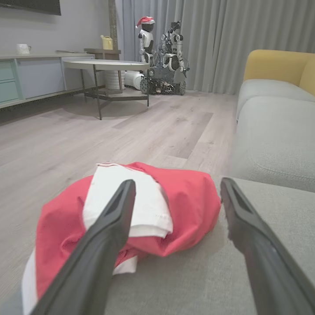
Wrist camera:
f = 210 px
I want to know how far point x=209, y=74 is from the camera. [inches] around 139.2 in
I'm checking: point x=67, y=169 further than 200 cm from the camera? no
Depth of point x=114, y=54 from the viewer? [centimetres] around 289.4 cm
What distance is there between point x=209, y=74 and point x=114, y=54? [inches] around 61.6 in
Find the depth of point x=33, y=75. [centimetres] around 196.4 cm
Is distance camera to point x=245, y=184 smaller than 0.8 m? yes
